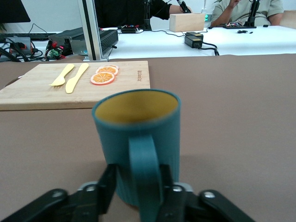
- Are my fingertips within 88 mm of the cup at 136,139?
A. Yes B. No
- A
